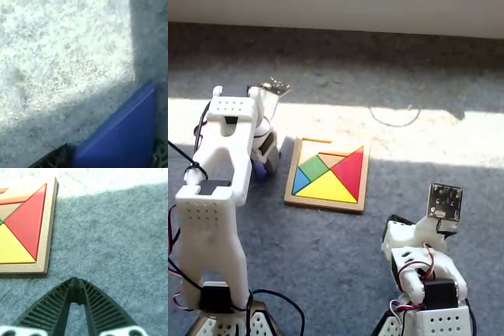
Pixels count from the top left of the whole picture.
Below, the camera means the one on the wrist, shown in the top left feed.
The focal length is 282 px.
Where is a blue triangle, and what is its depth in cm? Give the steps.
Position in the image: (123, 157)
Edge pixels: (76, 147), (153, 152)
Size in the image = √((153 - 76)² + (152 - 147)²) = 77 px
Physical size ≈ 3.1 cm
Distance from the camera = focal length × physical size / size in the image = 282 × 3.1 / 77 = 11.4 cm
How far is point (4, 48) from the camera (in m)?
0.099
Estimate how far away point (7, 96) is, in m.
0.108
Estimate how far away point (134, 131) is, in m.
0.110
